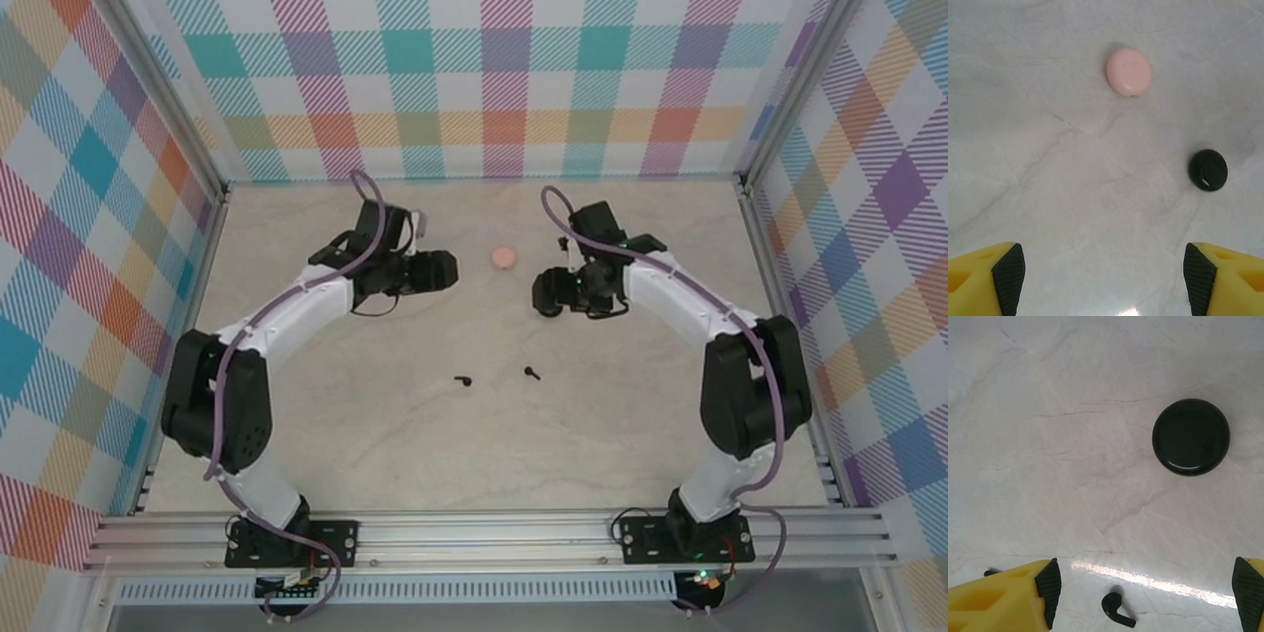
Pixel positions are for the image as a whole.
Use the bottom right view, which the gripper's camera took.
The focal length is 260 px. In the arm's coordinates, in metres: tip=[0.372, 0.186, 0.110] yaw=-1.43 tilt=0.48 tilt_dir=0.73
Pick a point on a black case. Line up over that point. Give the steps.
Black case: at (1191, 436)
Where the gripper would land: (1182, 515)
Gap right in the image ≈ 0.008 m
Gap up in the image ≈ 0.054 m
Image right, in the arm's axes = (cos(yaw), sin(yaw)) = (cos(-1.43), sin(-1.43)) = (0.140, -0.990)
Image up, in the arm's axes = (-sin(yaw), cos(yaw)) = (0.990, 0.140)
Move = gap right × image right + gap up × image up = 0.008 × (0.140, -0.990) + 0.054 × (0.990, 0.140) = (0.055, 0.000) m
New position = tip + move = (0.372, 0.186) + (0.055, 0.000) = (0.427, 0.186) m
Distance to move = √(0.055² + 0.000²) = 0.055 m
Lined up already (within 0.02 m)? 0.055 ≥ 0.02, so no
